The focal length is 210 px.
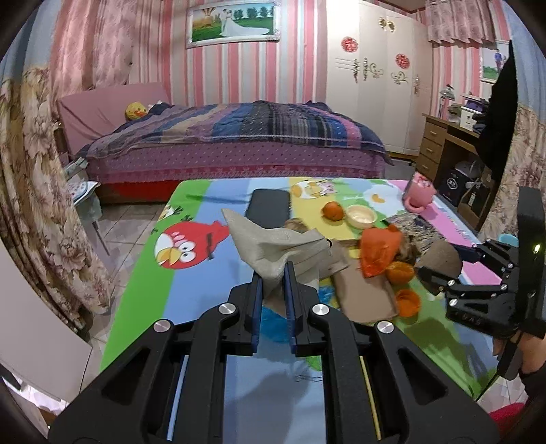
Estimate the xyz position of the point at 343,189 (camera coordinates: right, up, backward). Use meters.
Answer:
(0.163, 0.064, -0.470)

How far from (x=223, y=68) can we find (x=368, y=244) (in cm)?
309.9

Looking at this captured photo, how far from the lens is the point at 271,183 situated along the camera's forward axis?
1.613ft

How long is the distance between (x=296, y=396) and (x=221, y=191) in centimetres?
40.9

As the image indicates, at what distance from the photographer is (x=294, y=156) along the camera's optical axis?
1.12 metres

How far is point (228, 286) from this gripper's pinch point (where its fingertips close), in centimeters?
15.4

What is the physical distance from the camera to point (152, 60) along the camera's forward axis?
6.635 feet

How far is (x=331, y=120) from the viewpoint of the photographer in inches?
45.15

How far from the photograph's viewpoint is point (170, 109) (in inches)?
85.83

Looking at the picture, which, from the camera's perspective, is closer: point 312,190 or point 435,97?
point 312,190

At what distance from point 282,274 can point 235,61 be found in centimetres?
316.4

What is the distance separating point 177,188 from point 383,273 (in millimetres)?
476

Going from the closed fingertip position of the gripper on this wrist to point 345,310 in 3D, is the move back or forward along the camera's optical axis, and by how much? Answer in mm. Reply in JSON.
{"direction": "forward", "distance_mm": 96}

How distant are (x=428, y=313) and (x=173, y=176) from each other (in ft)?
4.29

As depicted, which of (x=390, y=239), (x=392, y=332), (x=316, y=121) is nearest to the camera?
(x=392, y=332)

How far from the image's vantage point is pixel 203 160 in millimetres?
1122

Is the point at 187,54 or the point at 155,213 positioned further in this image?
the point at 187,54

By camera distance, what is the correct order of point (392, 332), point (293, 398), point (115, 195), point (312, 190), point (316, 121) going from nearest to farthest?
1. point (392, 332)
2. point (293, 398)
3. point (312, 190)
4. point (316, 121)
5. point (115, 195)

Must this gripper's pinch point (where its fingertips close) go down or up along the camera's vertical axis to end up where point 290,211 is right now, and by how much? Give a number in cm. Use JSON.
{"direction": "up", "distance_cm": 4.6}

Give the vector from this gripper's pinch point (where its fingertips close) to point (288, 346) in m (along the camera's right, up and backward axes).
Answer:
(0.017, -0.104, -0.065)

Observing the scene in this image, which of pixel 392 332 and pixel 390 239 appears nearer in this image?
pixel 392 332

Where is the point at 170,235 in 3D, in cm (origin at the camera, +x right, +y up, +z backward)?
(-18.2, -3.2, -34.2)

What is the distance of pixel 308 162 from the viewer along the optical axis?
1134mm

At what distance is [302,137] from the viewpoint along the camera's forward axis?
1.07 metres

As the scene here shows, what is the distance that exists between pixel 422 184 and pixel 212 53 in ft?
10.24

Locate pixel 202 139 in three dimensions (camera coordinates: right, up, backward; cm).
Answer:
(-38.6, 42.8, -106.3)

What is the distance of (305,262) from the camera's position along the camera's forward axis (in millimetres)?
135
